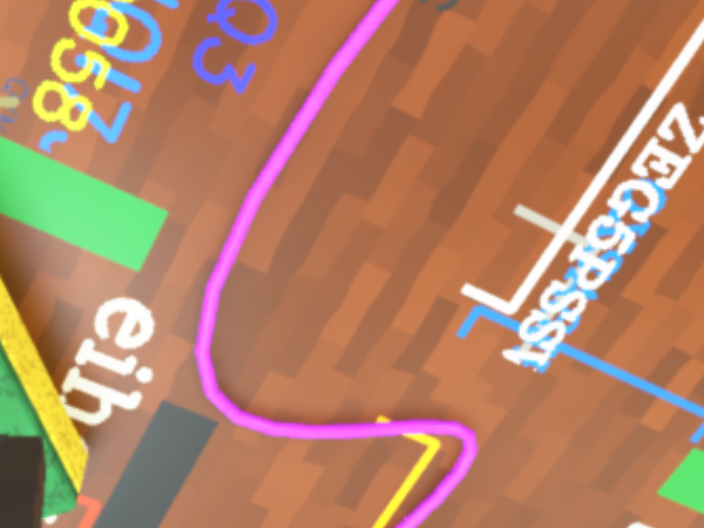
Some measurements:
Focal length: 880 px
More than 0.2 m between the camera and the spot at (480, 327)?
Yes.
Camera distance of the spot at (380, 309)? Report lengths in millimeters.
It's roughly 275 mm from the lens.
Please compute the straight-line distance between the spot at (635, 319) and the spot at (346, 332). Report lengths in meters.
Straight line: 0.093 m.
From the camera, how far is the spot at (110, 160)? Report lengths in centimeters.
That's 24.3 cm.
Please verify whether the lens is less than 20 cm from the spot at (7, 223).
No.
